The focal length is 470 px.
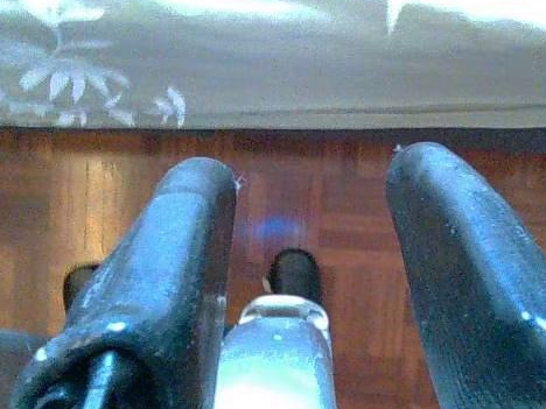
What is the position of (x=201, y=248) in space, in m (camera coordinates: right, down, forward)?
(-0.010, 0.006, 0.066)

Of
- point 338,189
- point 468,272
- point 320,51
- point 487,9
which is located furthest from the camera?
point 338,189

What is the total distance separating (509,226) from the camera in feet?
0.209

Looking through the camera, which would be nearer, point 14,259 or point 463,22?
point 463,22

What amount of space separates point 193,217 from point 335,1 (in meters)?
0.205

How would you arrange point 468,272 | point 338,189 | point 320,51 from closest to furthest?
point 468,272, point 320,51, point 338,189

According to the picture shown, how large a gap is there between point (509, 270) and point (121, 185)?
2.197 feet

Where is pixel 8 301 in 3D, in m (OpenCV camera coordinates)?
(-0.388, 0.143, 0.708)

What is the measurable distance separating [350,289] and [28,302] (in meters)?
0.471

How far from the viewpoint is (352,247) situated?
0.664 metres

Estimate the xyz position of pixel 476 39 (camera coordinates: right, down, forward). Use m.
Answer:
(0.111, -0.091, 0.251)

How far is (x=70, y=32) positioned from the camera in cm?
27.6

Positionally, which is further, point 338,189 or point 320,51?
point 338,189

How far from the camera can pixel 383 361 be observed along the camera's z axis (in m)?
0.669

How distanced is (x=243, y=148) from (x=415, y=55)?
1.371 ft

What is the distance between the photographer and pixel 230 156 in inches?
26.41

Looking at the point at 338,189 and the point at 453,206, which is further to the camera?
the point at 338,189

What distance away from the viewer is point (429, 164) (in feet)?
0.270

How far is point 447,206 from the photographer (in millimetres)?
71

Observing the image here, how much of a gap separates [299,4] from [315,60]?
0.042m

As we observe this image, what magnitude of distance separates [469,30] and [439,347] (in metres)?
0.223

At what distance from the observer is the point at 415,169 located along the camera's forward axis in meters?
0.085

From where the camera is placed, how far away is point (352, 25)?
249 mm
